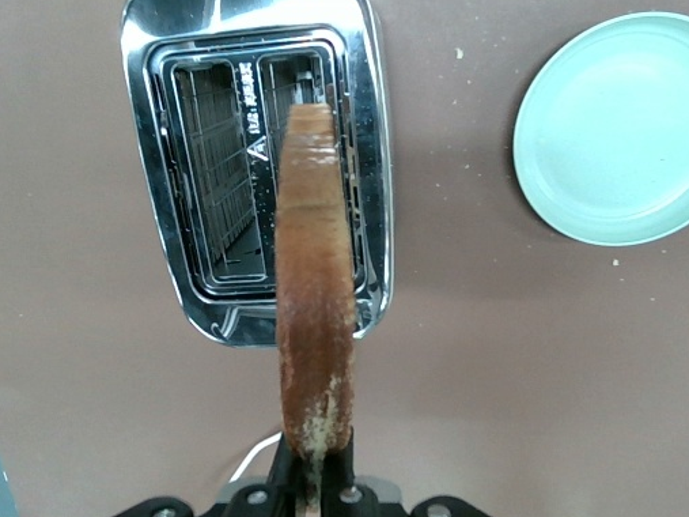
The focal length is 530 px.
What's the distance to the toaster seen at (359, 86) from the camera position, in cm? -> approximately 30.1 centimeters
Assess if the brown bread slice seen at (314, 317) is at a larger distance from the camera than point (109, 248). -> no
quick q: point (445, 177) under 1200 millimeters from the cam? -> yes
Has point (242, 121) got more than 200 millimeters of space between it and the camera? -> yes
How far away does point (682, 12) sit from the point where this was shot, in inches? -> approximately 17.0 inches
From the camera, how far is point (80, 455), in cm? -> approximately 66.8 centimeters
